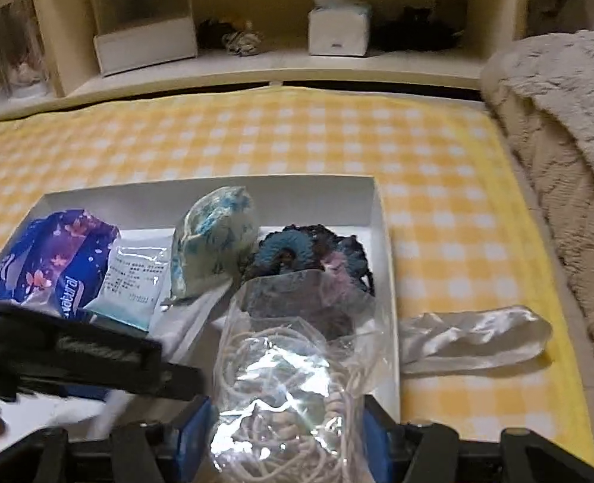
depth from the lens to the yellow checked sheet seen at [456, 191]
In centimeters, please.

41.3

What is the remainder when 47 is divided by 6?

The remainder is 5.

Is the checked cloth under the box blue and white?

No, the checked cloth is yellow and white.

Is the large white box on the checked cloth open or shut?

The large white box is open at the top.

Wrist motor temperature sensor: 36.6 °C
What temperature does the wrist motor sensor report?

36.6 °C

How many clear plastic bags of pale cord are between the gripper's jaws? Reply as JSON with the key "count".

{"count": 1}

